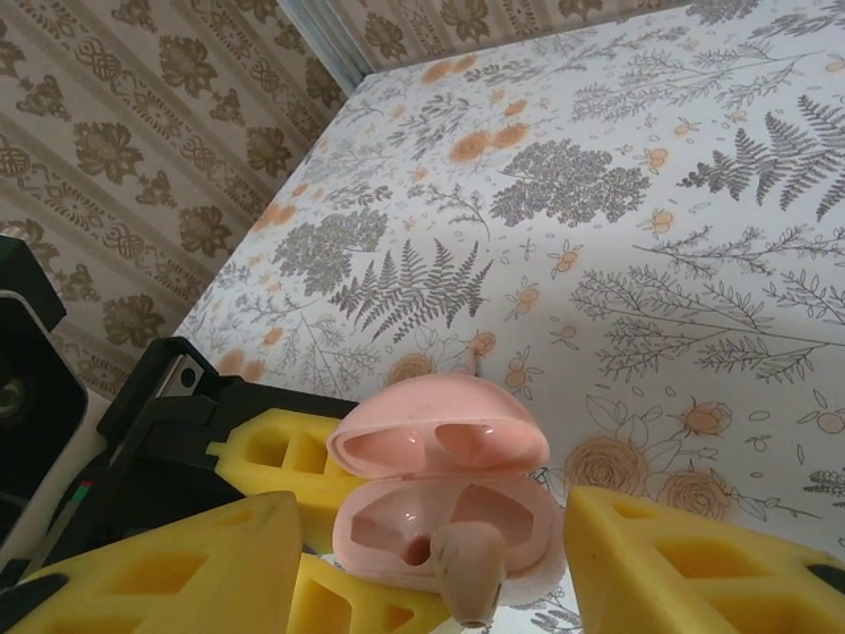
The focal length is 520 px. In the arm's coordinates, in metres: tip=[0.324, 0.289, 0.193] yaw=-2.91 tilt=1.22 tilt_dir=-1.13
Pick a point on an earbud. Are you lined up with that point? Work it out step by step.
Earbud: pixel (469, 562)
Going straight down, the gripper lands at: (441, 518)
Error right in the image ~ 0.006 m
Error up in the image ~ -0.009 m
Image right, in the arm's axes = (cos(yaw), sin(yaw)) = (cos(-2.91), sin(-2.91)) = (-0.973, -0.230)
Image up, in the arm's axes = (-sin(yaw), cos(yaw)) = (0.230, -0.973)
Move = error right * image right + error up * image up = 0.006 * (-0.973, -0.230) + (-0.009) * (0.230, -0.973) = (-0.008, 0.007) m
Target = tip + move = (0.324, 0.289) + (-0.008, 0.007) = (0.316, 0.296) m
Length of the move = sqrt((-0.008)**2 + 0.007**2) = 0.011 m
Lined up (within 0.02 m)? 0.011 < 0.02, so yes
